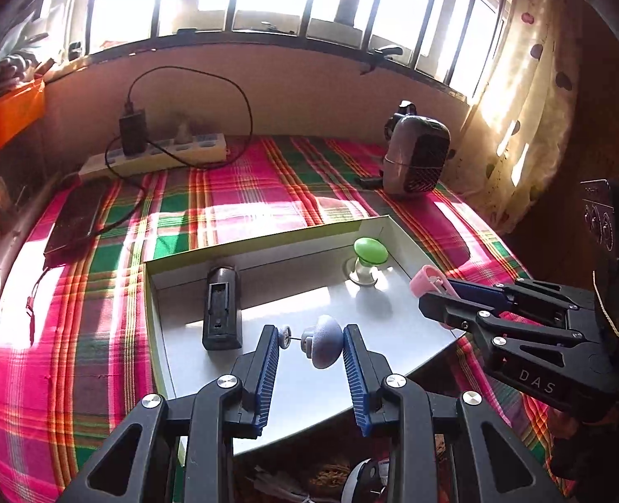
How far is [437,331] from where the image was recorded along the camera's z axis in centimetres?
21.3

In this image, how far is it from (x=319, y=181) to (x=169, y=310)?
0.915 feet

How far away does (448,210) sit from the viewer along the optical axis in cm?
40.7

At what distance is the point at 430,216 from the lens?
373 mm

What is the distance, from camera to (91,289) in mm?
175

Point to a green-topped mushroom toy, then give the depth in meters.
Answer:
(370, 255), 0.225 meters

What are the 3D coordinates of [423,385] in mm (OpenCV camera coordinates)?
(93, 107, 173)

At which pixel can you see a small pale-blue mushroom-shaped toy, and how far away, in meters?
(324, 345), 0.109 meters

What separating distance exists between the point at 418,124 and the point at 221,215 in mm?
287

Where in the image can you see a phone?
[77,217]

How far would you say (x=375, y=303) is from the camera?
0.226 meters

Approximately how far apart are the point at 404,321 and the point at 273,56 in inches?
19.18

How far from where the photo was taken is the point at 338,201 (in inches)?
13.32

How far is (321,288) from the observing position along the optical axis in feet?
0.742

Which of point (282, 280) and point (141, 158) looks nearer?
point (282, 280)

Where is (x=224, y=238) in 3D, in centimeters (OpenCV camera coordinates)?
(-8.6, -1.4, 25.1)

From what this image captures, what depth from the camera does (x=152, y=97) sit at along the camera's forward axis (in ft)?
1.132

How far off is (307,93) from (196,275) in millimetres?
438

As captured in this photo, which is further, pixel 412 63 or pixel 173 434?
pixel 412 63

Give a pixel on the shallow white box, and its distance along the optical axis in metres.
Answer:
[282,290], 0.216 metres
